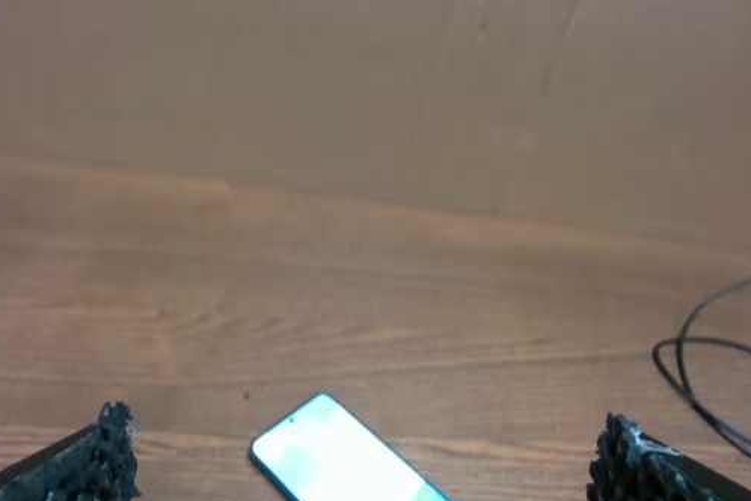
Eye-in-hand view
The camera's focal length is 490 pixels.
Depth of the phone at (367, 500) from the viewer? [inches] Round it.
Answer:
It's roughly 12 inches from the lens.
Give the up/down error between the gripper's forward axis and the phone at (367, 500), measured in the wrist camera view. [inches] Round it.
Answer:
I'd say 8 inches down.
